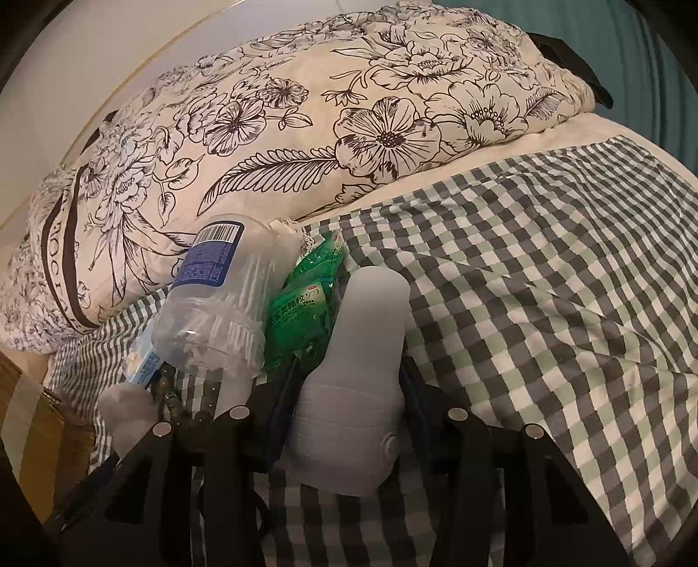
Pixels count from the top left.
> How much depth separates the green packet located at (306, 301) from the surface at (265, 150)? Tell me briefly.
6.8 centimetres, approximately.
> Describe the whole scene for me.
A black gripper is reaching over a bed with a checked cover and a floral pillow behind it. A pale grey rounded object sits between its jaws, next to a clear plastic container of white sticks and a shiny green packet. Part of a cardboard box shows at the left edge, and there's a teal curtain-like backdrop at top right.
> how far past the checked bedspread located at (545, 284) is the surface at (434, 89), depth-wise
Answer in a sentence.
The surface at (434, 89) sits 8.2 centimetres further back.
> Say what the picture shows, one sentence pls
A gripper's view of a bed, with its black jaws around a pale grey object beside a clear tub and some other small items.
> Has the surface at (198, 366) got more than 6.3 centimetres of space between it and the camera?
yes
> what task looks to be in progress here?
The gripper seems to be picking up or putting down a pale grey object on the bed.
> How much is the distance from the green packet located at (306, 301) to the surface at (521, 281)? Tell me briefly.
About 11.4 centimetres.
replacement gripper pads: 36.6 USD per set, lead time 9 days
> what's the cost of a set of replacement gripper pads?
A set costs 36.6 USD.
